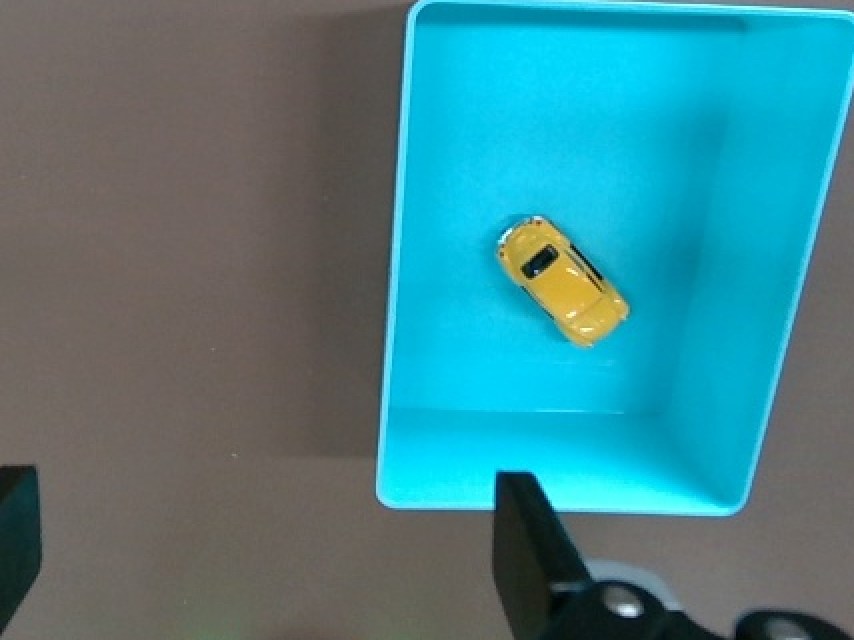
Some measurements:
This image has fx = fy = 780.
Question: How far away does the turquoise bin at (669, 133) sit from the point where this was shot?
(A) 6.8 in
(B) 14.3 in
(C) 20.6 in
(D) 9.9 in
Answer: (C)

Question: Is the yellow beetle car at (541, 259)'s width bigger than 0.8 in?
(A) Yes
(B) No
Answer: (A)

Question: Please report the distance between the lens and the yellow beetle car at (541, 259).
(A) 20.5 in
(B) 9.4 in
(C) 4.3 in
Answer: (A)

